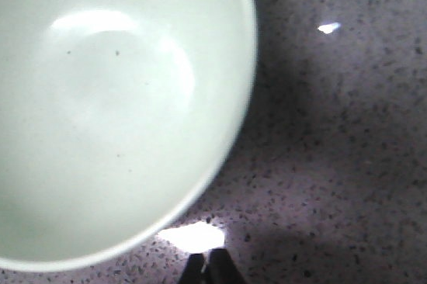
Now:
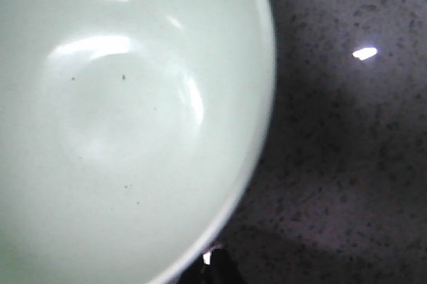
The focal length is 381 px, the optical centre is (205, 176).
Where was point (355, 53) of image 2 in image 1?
[320, 28]
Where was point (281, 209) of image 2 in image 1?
[253, 167]
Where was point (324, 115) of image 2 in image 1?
[293, 83]
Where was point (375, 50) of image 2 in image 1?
[338, 25]
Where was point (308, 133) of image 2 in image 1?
[279, 99]
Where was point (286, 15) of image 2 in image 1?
out of view
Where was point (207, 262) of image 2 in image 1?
on the gripper
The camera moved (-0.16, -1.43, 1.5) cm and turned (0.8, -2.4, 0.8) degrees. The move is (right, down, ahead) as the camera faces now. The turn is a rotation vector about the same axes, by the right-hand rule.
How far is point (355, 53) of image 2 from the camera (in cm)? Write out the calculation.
Same point in image 1: (320, 28)
Lens distortion: small
Corrected for the turn = (320, 28) rotated by (-0.8, 2.4, -0.8) degrees = (335, 30)
Shift in y = 30 - 53 = -23 px
Pixels from centre = 30 - 176 = -146 px
Depth = (focal length · move down - pixels from centre · move ahead) / shift = (381 · (-1.43) - (-146) · 1.5) / (-23) = (-544.83 - (-219)) / (-23) = -325.83 / (-23) = 14.2 cm
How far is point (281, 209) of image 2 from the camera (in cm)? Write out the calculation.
Same point in image 1: (253, 167)
Lens distortion: small
Corrected for the turn = (253, 167) rotated by (-0.8, 2.4, -0.8) degrees = (269, 171)
Shift in y = 171 - 209 = -38 px
Pixels from centre = 171 - 176 = -5 px
Depth = (focal length · move down - pixels from centre · move ahead) / shift = (381 · (-1.43) - (-5) · 1.5) / (-38) = (-544.83 - (-7.5)) / (-38) = -537.33 / (-38) = 14.1 cm
